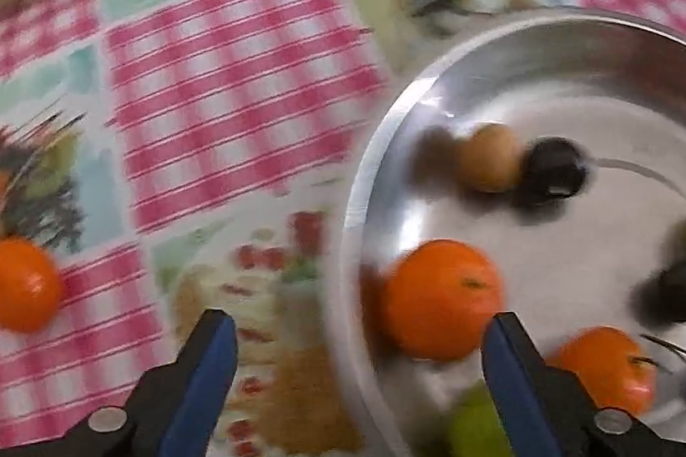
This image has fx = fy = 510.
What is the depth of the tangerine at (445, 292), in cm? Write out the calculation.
Real size ≈ 3.9 cm
Edges: (407, 353), (473, 248)
Apparent size = √((473 − 407)² + (353 − 248)²) = 124 px
Depth = focal length × real size ÷ apparent size = 510 × 3.9 ÷ 124 = 16.0 cm
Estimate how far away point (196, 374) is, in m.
0.091
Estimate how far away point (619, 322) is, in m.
0.177
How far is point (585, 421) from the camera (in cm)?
7.5
